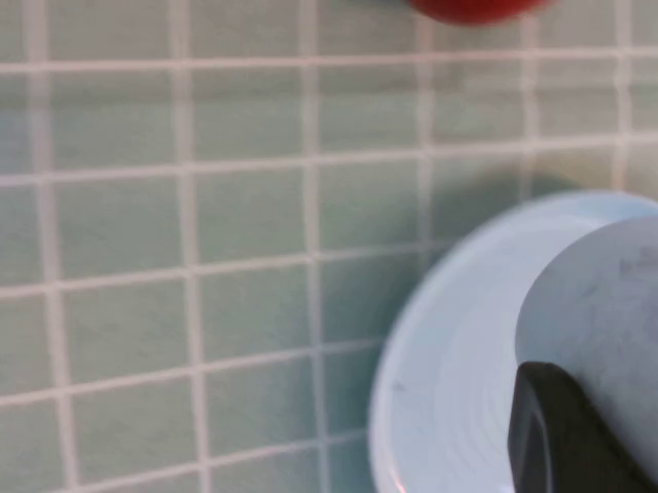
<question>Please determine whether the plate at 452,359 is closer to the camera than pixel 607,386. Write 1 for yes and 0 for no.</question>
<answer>0</answer>
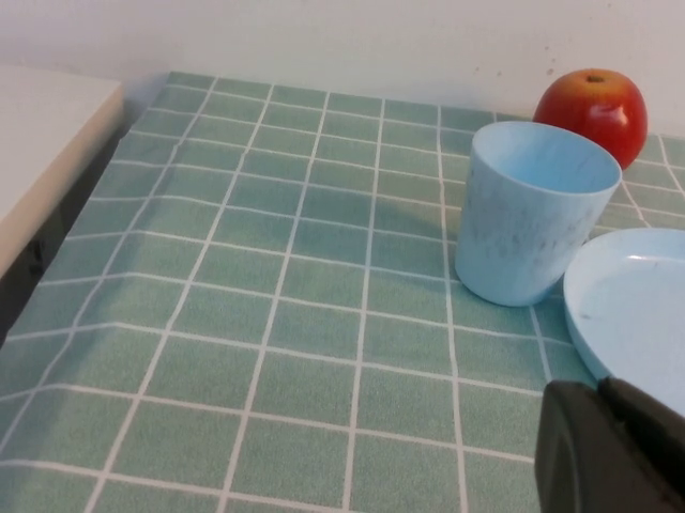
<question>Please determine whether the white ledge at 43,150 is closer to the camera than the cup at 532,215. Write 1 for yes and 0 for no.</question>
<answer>0</answer>
